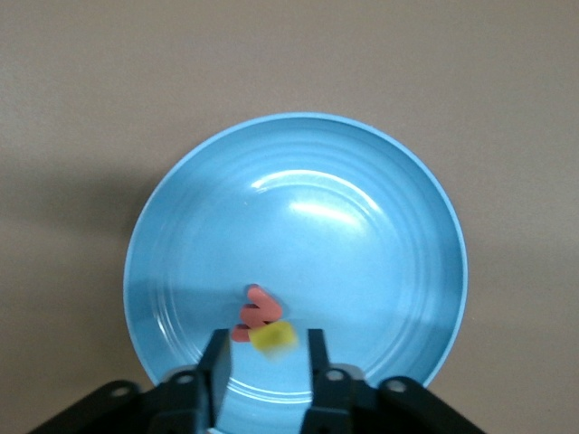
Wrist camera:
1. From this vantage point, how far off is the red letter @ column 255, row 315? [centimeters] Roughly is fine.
about 21 centimeters
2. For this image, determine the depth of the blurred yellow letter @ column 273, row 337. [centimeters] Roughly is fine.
about 21 centimeters
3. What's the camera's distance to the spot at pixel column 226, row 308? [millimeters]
about 212 millimeters
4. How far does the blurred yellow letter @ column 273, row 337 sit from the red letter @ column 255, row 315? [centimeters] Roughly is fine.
about 2 centimeters
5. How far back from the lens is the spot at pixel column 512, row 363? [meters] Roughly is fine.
about 0.25 meters
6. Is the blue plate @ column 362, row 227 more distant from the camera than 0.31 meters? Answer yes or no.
no
